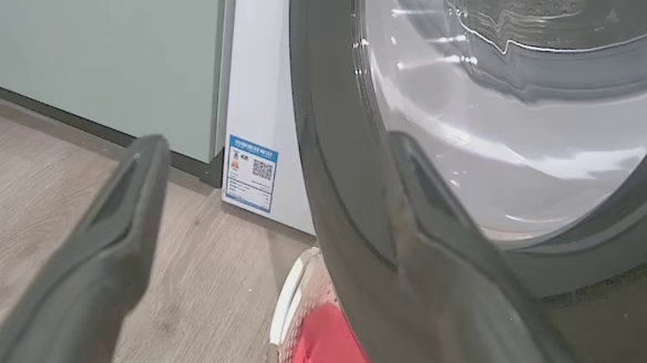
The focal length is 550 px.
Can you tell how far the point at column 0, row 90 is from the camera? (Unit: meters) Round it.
0.88 meters, roughly.
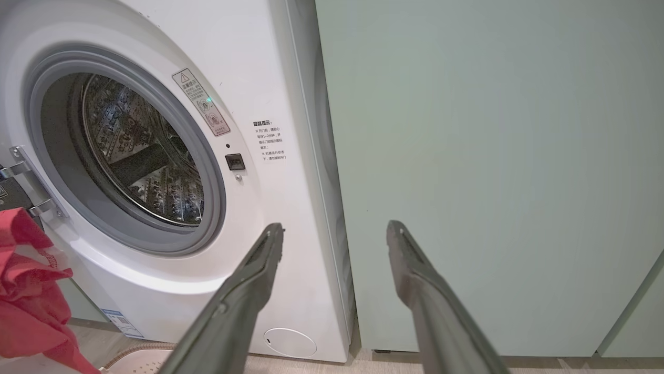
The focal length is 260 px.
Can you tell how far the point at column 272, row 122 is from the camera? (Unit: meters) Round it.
0.29 meters, roughly.
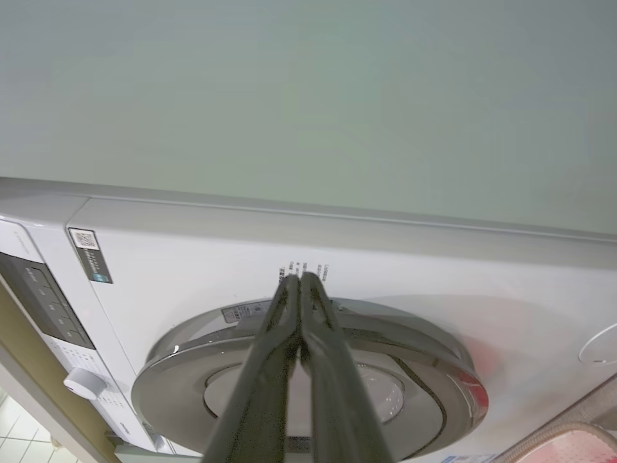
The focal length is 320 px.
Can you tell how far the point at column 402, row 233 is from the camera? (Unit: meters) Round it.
0.26 meters, roughly.
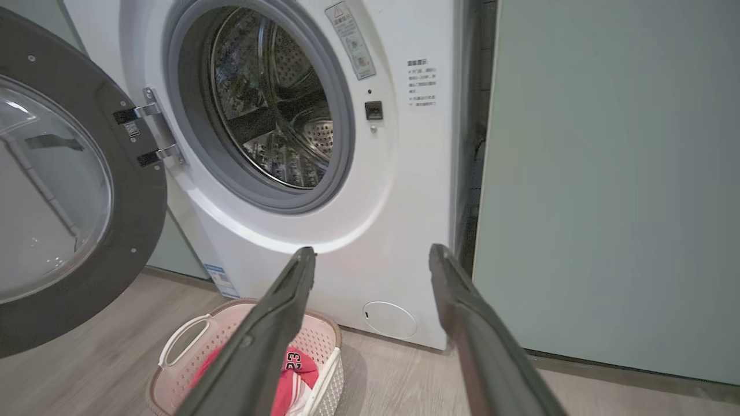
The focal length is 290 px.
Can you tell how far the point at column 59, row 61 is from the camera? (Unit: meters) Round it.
0.35 meters, roughly.
